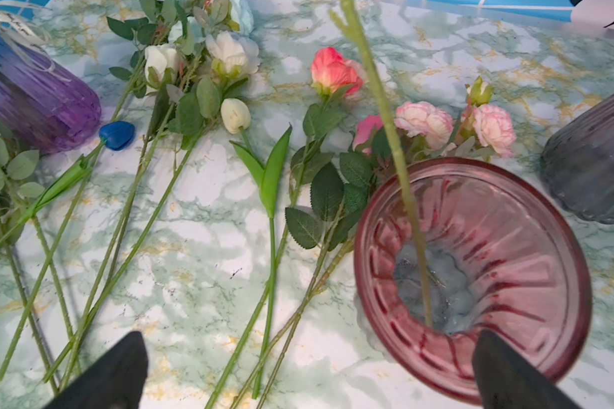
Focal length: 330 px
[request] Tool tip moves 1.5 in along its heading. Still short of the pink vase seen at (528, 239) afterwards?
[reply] Yes.
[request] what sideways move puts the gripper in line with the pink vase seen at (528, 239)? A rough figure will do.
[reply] Right: 11 cm.
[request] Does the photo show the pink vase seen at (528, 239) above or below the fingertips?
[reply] Above.
